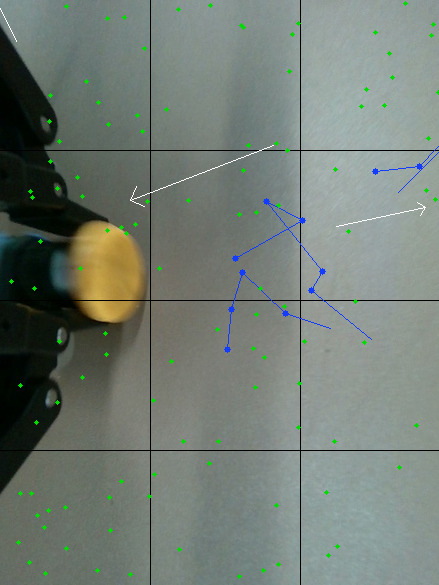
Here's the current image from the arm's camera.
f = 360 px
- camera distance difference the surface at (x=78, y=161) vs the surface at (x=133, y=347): 2.7 centimetres.
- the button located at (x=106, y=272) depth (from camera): 13.2 centimetres.
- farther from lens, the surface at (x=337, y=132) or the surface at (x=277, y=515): The surface at (x=337, y=132).
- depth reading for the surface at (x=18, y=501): 15.4 centimetres.
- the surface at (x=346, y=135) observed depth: 15.2 centimetres.
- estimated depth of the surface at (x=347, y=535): 12.6 centimetres.
